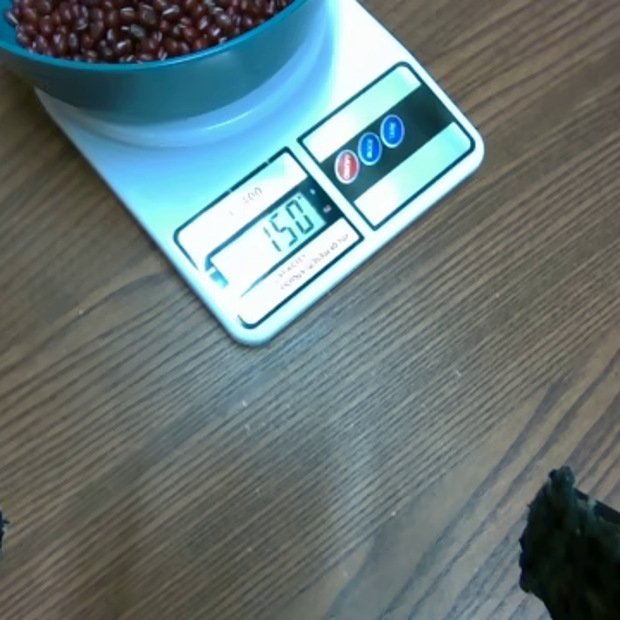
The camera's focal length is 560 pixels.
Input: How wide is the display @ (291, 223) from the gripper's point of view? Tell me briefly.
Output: To fit around the display @ (291, 223), the fingers should spread 0.020 meters.
